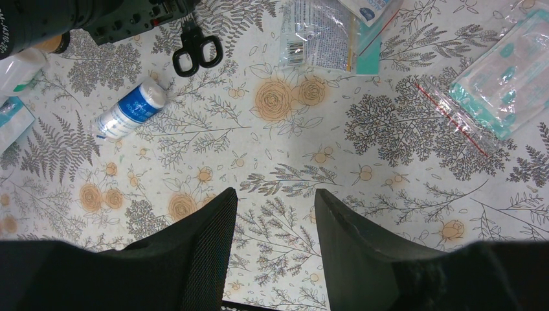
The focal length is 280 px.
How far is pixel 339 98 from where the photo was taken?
0.907ft

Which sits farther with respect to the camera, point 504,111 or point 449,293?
point 504,111

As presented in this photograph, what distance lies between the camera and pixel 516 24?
0.751 feet

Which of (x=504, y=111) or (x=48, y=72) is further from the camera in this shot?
(x=48, y=72)

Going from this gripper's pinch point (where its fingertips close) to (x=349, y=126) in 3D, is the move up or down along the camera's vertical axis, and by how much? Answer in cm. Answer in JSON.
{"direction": "up", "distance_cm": 5.0}

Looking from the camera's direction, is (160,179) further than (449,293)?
Yes

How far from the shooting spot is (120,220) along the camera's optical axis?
1.213ft

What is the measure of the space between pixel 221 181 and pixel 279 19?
7.30 inches

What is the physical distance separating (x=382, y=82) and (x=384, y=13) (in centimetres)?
6.1

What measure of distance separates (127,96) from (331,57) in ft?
0.745

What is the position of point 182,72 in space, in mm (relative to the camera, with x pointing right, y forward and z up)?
(-108, 320, 99)

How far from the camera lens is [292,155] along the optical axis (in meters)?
0.295

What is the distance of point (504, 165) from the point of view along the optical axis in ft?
0.793

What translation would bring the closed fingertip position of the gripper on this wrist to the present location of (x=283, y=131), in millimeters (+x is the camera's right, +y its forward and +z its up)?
(8, 146, 47)

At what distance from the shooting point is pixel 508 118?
23.4 cm

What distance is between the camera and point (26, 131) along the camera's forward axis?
0.404 meters

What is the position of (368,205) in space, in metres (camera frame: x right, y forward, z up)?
(0.090, 0.278, -0.047)

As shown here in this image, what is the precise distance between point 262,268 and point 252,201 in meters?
0.078

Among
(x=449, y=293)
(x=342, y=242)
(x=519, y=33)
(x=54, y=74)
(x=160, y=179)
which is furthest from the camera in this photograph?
(x=54, y=74)

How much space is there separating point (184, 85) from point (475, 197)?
320mm

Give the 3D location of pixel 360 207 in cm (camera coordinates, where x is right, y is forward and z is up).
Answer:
(8.4, 28.0, -4.9)

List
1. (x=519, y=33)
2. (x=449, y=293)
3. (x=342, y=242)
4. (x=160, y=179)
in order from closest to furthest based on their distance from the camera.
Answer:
(x=449, y=293) < (x=342, y=242) < (x=519, y=33) < (x=160, y=179)

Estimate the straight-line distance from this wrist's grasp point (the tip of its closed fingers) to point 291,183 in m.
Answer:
0.150

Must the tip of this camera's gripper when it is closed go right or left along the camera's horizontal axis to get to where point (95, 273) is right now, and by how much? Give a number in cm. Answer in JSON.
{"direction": "left", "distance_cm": 2.6}

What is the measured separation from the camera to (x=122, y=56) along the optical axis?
345 mm

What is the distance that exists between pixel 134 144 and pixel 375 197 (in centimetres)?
29.2

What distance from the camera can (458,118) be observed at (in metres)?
0.248
